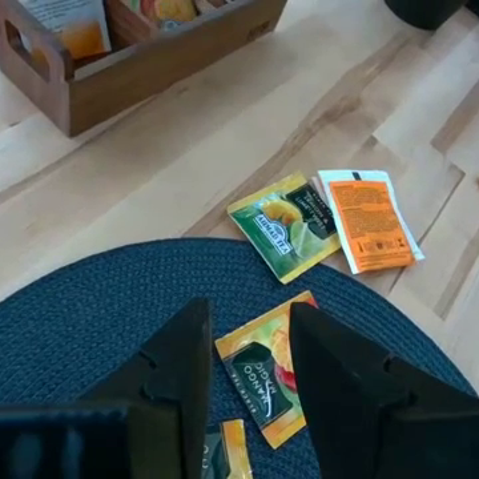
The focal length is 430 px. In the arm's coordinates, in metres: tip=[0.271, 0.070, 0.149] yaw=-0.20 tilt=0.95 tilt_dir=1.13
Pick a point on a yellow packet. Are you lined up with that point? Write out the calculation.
Yellow packet: pixel (282, 217)
Going straight down, the gripper lands at: (151, 420)
Gap right in the image: about 0.078 m
Gap up in the image: about 0.135 m
Image right, in the arm's axes = (cos(yaw), sin(yaw)) = (cos(-0.20), sin(-0.20)) = (0.980, -0.199)
Image up, in the arm's axes = (-sin(yaw), cos(yaw)) = (0.199, 0.980)
Move = gap right * image right + gap up * image up = 0.078 * (0.980, -0.199) + 0.135 * (0.199, 0.980) = (0.103, 0.117) m
Target = tip + move = (0.271, 0.070) + (0.103, 0.117) = (0.374, 0.187) m
Distance to move = sqrt(0.103^2 + 0.117^2) = 0.156 m
Lined up (within 0.02 m)? 0.156 >= 0.02, so no
